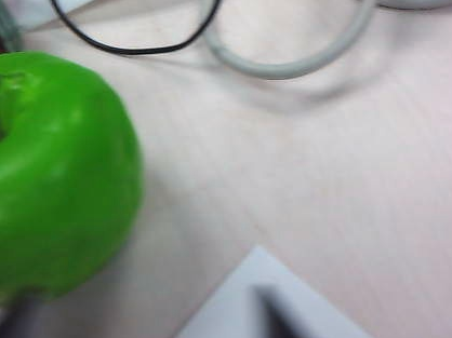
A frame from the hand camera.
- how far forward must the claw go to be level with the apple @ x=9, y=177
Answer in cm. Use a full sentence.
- Ignoring sideways offset, the apple @ x=9, y=177 is ahead of the fingertips along the approach axis by 3.6 cm.
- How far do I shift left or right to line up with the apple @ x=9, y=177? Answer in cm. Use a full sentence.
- In the left-right direction, the apple @ x=9, y=177 is displaced from the claw by 4.0 cm left.
